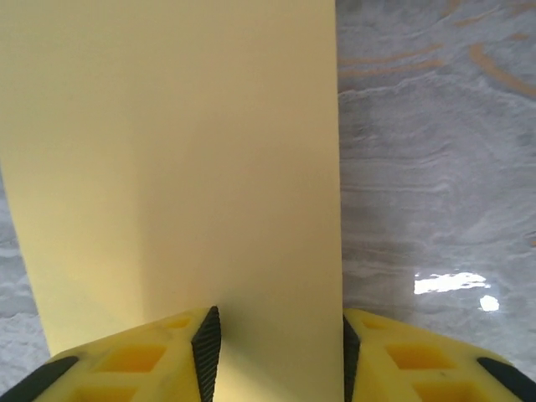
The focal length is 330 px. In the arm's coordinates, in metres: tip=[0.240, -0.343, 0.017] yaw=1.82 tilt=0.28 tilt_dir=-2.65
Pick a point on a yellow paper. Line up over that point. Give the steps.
Yellow paper: pixel (170, 144)
Going straight down, the gripper lands at: (276, 325)
Error right in the image ~ -0.026 m
Error up in the image ~ 0.050 m
Image right, in the arm's axes = (cos(yaw), sin(yaw)) = (cos(1.82), sin(1.82)) = (-0.247, 0.969)
Image up, in the arm's axes = (-sin(yaw), cos(yaw)) = (-0.969, -0.247)
Move = error right * image right + error up * image up = -0.026 * (-0.247, 0.969) + 0.050 * (-0.969, -0.247) = (-0.042, -0.038) m
Target = tip + move = (0.240, -0.343) + (-0.042, -0.038) = (0.198, -0.381) m
Distance to move = sqrt((-0.042)**2 + (-0.038)**2) = 0.057 m
Lined up already (within 0.02 m)? 0.057 >= 0.02, so no
